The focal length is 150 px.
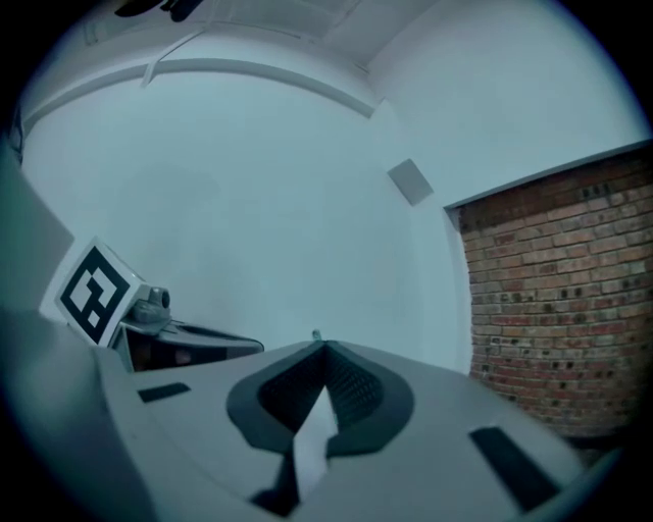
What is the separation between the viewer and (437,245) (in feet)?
2.131

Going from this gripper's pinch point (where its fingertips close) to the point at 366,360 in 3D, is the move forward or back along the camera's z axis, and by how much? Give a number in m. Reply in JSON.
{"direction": "back", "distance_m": 0.037}

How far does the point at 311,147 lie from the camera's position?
1.650 ft

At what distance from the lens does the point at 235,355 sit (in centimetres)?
11.3

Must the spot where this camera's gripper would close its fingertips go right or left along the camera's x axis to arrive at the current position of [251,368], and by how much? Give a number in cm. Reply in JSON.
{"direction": "left", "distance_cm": 2.7}

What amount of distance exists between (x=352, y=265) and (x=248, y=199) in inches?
14.67

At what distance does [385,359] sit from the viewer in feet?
0.227

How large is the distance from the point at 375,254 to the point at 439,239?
37.0 centimetres

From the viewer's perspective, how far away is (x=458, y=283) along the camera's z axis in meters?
0.606

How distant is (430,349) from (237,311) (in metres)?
0.869

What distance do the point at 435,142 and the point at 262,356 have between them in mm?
1035

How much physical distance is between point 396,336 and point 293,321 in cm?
44.1

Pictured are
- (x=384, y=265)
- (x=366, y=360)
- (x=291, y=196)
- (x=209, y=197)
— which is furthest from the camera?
(x=384, y=265)

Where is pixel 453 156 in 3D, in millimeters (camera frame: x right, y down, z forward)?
(608, -502, 532)

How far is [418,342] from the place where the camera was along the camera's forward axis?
63.7 centimetres

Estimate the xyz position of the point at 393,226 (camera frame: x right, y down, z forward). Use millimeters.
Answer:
(293, -150, 646)

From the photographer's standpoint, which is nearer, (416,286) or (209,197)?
(209,197)

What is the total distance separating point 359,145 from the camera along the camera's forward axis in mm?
644

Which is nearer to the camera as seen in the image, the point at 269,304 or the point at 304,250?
the point at 269,304

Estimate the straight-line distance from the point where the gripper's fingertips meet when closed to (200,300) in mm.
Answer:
340

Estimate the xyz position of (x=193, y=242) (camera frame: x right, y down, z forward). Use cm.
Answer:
(-31.9, -4.3, 29.7)

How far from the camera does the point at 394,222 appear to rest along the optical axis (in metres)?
0.655

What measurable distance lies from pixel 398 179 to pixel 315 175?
463 mm

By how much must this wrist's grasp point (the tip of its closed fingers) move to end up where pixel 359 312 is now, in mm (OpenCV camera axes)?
(114, 121, 385)

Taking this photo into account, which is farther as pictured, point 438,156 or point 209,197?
point 438,156

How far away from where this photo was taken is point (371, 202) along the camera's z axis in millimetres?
602

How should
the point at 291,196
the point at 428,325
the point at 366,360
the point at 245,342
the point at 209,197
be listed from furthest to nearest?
the point at 428,325 > the point at 291,196 > the point at 209,197 > the point at 245,342 > the point at 366,360
